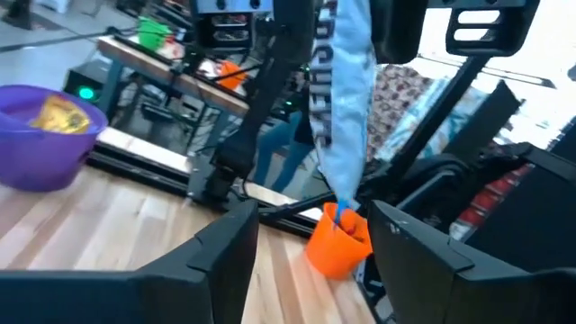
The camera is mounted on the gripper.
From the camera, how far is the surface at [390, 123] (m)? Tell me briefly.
It's roughly 3.41 metres from the lens.
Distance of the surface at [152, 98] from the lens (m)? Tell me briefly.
The depth is 2.78 metres.
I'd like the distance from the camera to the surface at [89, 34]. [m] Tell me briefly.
The depth is 4.00 metres.
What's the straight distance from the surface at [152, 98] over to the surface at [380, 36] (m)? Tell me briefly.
Best guess: 3.01 metres.
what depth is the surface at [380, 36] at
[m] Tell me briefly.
0.15 metres from the camera.
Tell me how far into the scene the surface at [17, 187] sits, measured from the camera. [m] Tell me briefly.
Close to 0.43 metres.
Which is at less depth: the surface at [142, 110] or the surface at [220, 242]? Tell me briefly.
Pretty sure it's the surface at [220, 242].
